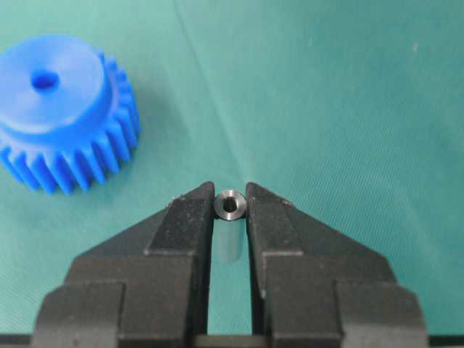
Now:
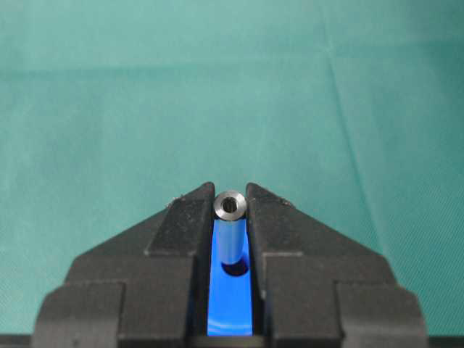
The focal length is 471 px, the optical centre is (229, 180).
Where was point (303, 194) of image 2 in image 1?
[134, 52]
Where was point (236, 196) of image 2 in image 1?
moved
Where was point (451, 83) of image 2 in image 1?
out of view
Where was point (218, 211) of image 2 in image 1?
moved
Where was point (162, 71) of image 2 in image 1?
out of view
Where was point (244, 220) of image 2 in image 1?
moved
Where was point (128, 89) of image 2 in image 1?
out of view
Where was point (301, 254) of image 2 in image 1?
on the gripper
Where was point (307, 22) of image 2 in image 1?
out of view
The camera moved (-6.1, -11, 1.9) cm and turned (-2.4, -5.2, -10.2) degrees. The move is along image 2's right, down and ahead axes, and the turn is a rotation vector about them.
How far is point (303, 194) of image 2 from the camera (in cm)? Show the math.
Same point in image 1: (134, 52)
Lens distortion: small
With the camera's turn undone = (134, 52) rotated by (2.4, 5.2, 10.2) degrees = (202, 21)
Disparity in y = 21 − 194 = -173 px
Pixels from centre = 21 − 180 = -159 px
Depth = (focal length × move down − pixels from centre × move ahead) ÷ disparity = (471 × (-11) − (-159) × 1.9) ÷ (-173) = (-5181 − (-302.1)) ÷ (-173) = -4878.9 ÷ (-173) = 28.2 cm
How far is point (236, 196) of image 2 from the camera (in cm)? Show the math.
Same point in image 1: it moved, so can't triangulate
Depth by eye ≈ 14.5 cm
